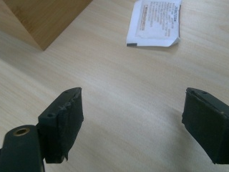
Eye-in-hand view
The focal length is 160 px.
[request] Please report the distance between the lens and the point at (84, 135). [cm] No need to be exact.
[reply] 12 cm
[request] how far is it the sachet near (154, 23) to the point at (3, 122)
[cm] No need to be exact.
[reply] 16 cm
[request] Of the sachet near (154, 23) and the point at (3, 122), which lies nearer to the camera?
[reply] The point at (3, 122)
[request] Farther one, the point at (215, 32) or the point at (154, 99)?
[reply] The point at (215, 32)
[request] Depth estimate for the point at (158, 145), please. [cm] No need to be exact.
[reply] 11 cm
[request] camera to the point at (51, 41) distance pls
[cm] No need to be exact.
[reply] 16 cm
